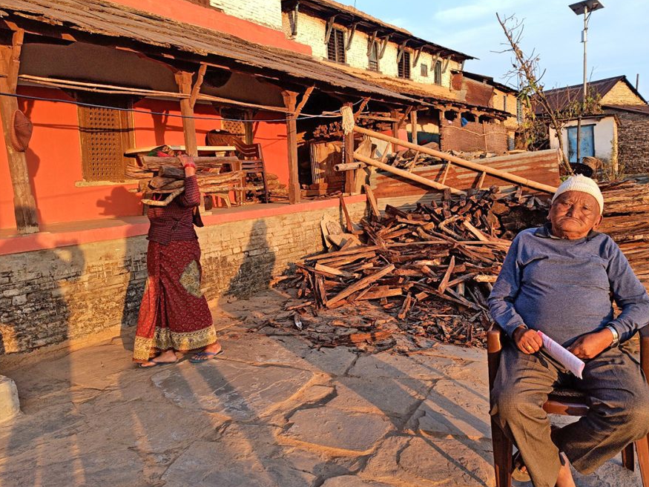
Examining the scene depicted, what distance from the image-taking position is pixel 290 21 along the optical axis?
53.4 ft

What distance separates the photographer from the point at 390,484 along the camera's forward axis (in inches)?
108

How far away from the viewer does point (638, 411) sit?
211 centimetres

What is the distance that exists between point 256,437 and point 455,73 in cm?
2435

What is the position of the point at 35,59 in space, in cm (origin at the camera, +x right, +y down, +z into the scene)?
(-477, -305, 794)

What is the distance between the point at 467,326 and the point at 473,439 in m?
2.49

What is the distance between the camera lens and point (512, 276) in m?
2.72

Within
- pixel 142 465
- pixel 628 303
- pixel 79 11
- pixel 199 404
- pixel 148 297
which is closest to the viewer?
pixel 628 303

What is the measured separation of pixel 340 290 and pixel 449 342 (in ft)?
7.29

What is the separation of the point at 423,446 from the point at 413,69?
21.0m

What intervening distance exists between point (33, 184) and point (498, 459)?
844 centimetres

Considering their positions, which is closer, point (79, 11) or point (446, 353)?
point (446, 353)

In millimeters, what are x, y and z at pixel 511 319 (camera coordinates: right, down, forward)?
(1012, 412, 2533)

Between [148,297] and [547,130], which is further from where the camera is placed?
[547,130]

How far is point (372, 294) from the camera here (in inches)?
267

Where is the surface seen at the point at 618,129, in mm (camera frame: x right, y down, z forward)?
(17222, -6682, 27110)

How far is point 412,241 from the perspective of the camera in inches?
325

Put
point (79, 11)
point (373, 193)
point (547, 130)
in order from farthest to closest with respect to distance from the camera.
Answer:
1. point (547, 130)
2. point (373, 193)
3. point (79, 11)

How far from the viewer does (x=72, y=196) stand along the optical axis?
8687 mm

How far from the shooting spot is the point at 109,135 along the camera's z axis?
366 inches

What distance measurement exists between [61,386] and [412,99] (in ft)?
33.8

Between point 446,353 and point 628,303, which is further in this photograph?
point 446,353

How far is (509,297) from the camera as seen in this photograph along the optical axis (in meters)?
2.71
